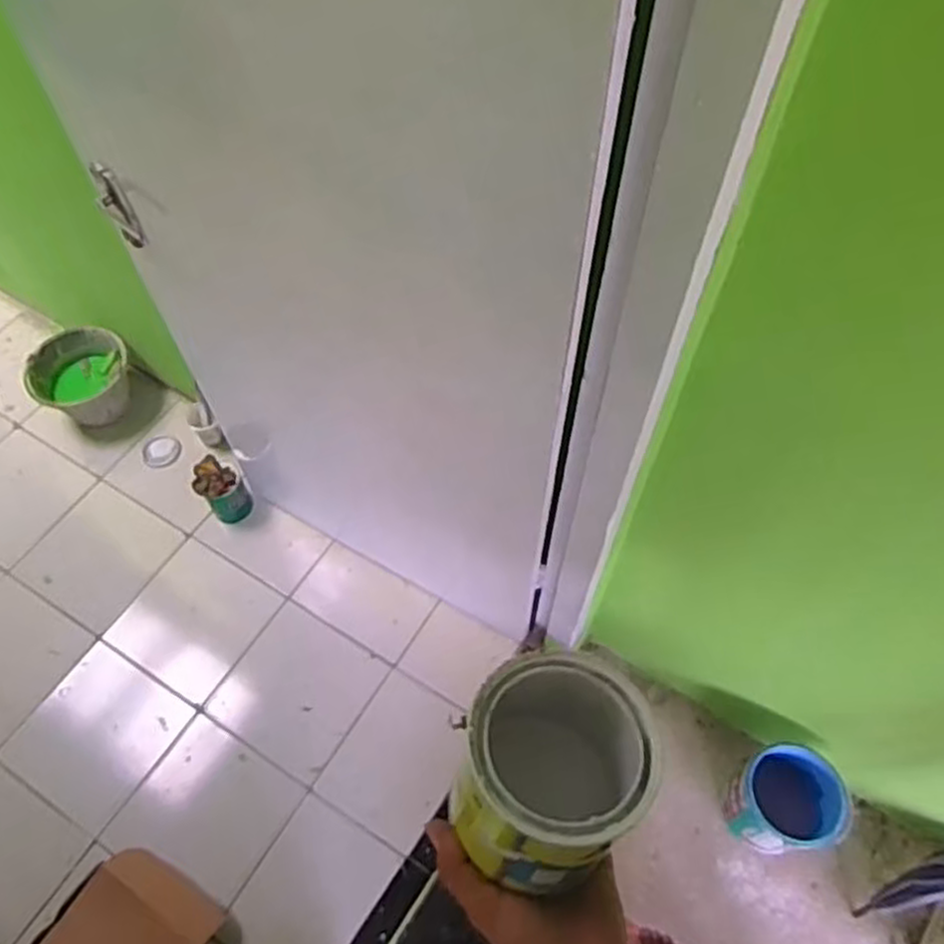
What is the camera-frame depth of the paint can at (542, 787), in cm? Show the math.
Opposite edges: (552, 648), (552, 894)
True size across the line of sight: about 14.4 cm
Apparent size = 894 - 648 = 246 px
Focal length: about 770 px
Distance from the camera = focal length * true size / apparent size = 770 * 14.4 / 246 = 45.1 cm
